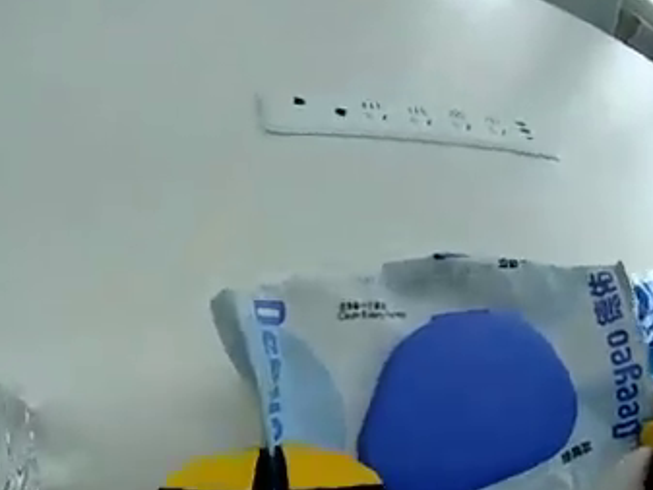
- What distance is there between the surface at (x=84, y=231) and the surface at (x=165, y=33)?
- About 0.24 m
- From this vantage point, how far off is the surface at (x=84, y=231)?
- About 0.21 m
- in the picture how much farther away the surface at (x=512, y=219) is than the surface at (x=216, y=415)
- About 0.12 m
